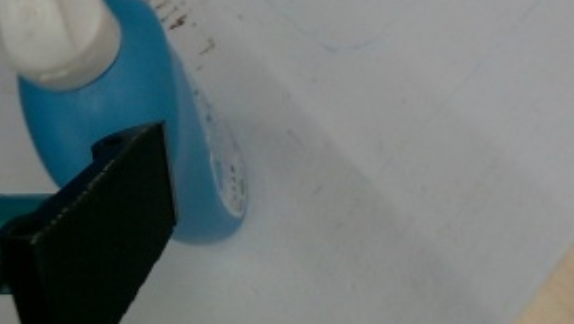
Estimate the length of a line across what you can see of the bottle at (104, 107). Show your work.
Real size ≈ 5.5 cm
Edges: (39, 148), (180, 61)
Apparent size = √((180 − 39)² + (148 − 61)²) = 166 px
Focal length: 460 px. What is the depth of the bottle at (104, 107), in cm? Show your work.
Depth = focal length × real size ÷ apparent size = 460 × 5.5 ÷ 166 = 15.2 cm
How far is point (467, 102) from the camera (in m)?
0.333
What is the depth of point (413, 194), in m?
0.308
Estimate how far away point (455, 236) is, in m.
0.298
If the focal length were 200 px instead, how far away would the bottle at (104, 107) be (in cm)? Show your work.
Depth = focal length × real size ÷ apparent size = 200 × 5.5 ÷ 166 = 6.6 cm
